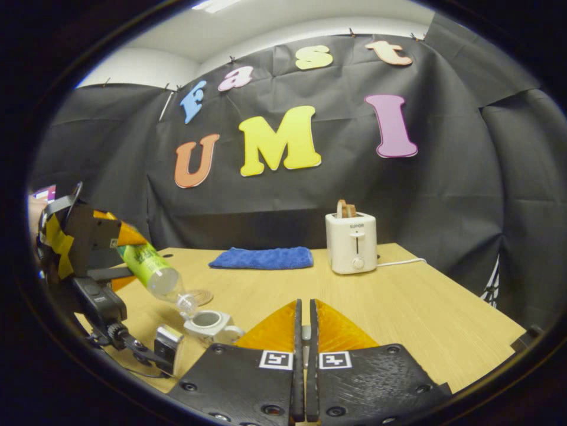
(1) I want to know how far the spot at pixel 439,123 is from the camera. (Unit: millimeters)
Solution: 447 mm
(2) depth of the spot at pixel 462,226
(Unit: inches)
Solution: 17.5 in
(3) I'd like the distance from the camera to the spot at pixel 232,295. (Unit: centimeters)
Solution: 38.9 cm
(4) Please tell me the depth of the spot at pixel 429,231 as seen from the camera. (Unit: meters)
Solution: 0.530 m
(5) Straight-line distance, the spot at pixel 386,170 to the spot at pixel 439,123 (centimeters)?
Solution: 33.8 cm
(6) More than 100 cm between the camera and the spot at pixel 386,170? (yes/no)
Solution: no
